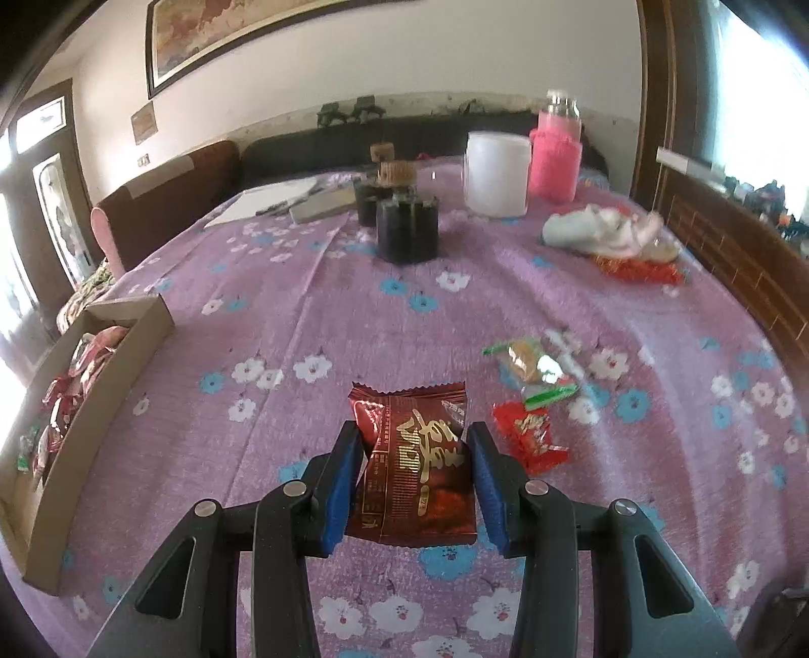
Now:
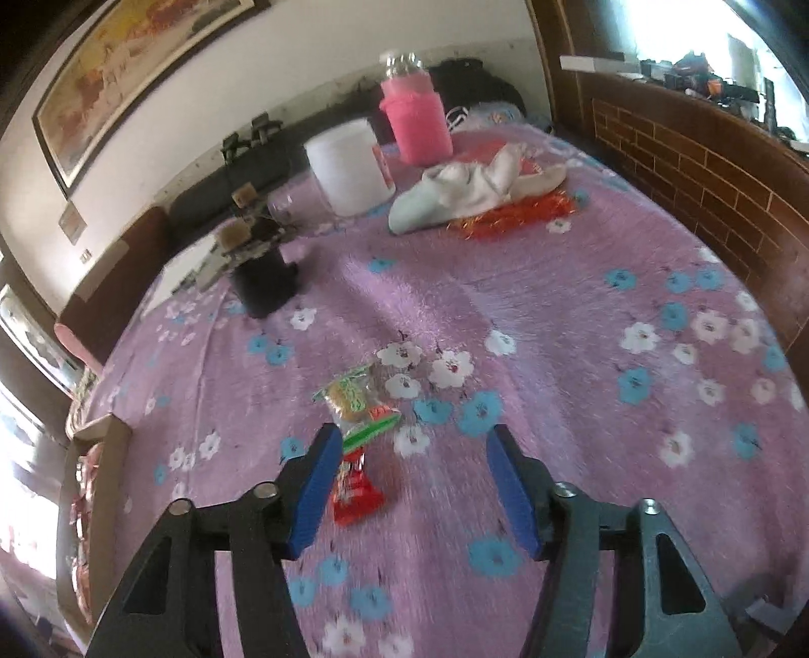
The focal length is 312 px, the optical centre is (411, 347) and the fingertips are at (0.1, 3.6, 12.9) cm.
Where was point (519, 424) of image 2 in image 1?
[663, 419]
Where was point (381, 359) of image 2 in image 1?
[550, 338]
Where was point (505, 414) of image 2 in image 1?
[653, 410]
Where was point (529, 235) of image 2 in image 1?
[651, 288]
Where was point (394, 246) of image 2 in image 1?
[546, 253]
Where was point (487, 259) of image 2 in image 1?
[623, 295]
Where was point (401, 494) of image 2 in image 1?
[579, 456]
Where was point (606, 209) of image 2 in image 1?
[703, 291]
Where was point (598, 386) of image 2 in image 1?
[701, 410]
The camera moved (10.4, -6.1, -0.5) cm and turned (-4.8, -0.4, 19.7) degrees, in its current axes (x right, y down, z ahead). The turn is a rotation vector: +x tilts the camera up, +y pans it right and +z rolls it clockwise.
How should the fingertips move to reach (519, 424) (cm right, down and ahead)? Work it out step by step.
In image 1: (663, 419)
Lens distortion: too large to triangulate
Estimated depth ≈ 14.5 cm
Right of the camera ≈ 5.4 cm
Down from the camera ≈ 3.8 cm
Offset = (right, down, depth) - fingertips = (5.4, 3.8, 14.5) - (0.1, 3.6, 12.9) = (5.3, 0.2, 1.6) cm
Would the fingertips close on that exact spot? no
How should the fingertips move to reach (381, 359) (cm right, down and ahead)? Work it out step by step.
In image 1: (550, 338)
Lens distortion: small
With the camera's turn undone = (550, 338) rotated by (4.8, 0.4, -19.7) degrees = (538, 265)
Shift in x = 538 - 381 = 157 px
Pixels from centre = 538 - 411 = 127 px
Depth = (focal length * move right - pixels from centre * move ahead) / shift = (312 * 10.4 - 127 * (-0.5)) / 157 = (3244.8 - (-63.5)) / 157 = 3308.3 / 157 = 21.1 cm
Right of the camera = (x - centre x) * depth / focal length = (381 - 411) * 21.1 / 312 = -2.0 cm
Down from the camera = (y - centre y) * depth / focal length = (359 - 347) * 21.1 / 312 = 0.8 cm
Offset = (right, down, depth) - fingertips = (-2.0, 0.8, 21.1) - (0.1, 3.6, 12.9) = (-2.1, -2.8, 8.2) cm
Would the fingertips close on that exact spot? no
